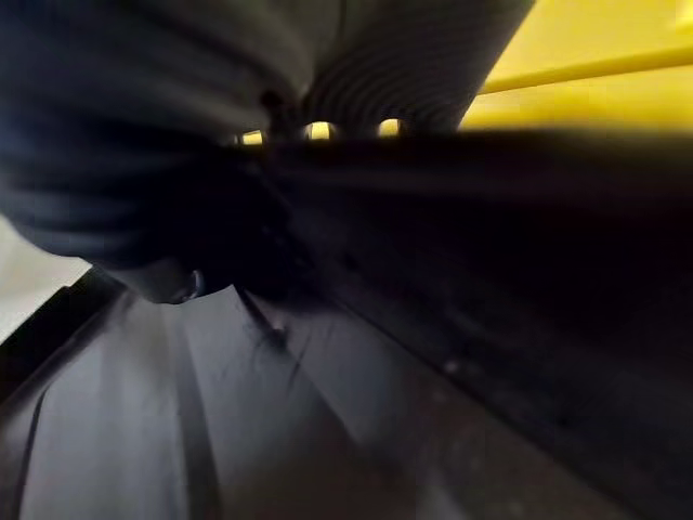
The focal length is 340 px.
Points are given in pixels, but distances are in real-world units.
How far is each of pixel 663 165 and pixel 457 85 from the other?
0.131 ft

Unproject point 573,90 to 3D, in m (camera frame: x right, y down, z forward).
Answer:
(0.085, -0.065, 0.119)

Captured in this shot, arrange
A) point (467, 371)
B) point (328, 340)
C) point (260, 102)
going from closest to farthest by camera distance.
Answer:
point (260, 102) → point (467, 371) → point (328, 340)

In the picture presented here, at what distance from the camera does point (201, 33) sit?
46 mm

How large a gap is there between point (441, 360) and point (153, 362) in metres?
0.134

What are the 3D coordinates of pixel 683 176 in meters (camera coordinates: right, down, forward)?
(0.062, -0.018, 0.059)

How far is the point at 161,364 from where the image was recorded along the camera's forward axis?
0.511ft

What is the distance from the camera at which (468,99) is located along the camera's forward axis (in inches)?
2.90

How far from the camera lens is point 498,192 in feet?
0.248

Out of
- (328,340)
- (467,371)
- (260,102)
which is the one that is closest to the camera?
(260,102)

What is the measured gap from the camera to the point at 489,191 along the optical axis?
76 mm

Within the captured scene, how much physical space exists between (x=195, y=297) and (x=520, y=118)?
128 millimetres

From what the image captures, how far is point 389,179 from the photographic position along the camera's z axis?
0.282ft

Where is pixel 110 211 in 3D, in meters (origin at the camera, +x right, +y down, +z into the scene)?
(-0.044, -0.013, 0.069)

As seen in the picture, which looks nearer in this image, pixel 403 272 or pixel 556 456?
pixel 556 456

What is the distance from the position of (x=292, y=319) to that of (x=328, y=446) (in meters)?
0.046

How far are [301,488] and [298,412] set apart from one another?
2.0 cm

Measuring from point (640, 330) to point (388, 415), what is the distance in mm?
55

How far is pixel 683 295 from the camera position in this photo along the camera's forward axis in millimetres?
58

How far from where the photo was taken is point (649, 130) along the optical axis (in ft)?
0.217

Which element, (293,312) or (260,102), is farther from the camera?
(293,312)

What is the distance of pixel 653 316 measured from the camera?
6.0cm
